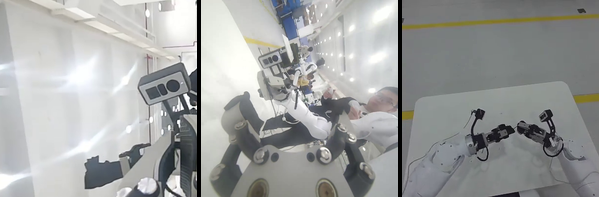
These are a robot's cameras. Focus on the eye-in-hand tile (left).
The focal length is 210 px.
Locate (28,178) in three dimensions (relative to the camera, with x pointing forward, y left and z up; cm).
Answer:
(466.9, 128.7, -160.4)

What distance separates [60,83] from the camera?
5405 mm

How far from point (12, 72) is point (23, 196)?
7.880 ft

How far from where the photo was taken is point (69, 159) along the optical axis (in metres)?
5.261

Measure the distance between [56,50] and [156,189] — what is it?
5.571 metres

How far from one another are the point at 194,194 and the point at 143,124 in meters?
7.137

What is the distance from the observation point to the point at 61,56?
5514mm

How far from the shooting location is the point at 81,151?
18.021 feet

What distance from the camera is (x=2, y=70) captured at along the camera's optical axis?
4.712 metres

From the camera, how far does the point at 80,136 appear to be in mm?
5533

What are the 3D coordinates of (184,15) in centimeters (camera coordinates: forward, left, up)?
(654.1, -272.6, 270.4)

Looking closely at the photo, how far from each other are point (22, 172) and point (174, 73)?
4776 millimetres

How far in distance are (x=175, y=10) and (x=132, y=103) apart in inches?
131.30

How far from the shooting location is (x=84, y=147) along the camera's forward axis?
5.553 meters

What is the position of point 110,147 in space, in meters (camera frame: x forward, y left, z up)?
(6.073, -0.358, -1.389)

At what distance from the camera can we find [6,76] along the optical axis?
4.719m

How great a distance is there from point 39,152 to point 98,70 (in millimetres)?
2537

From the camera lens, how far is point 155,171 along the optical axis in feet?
0.306
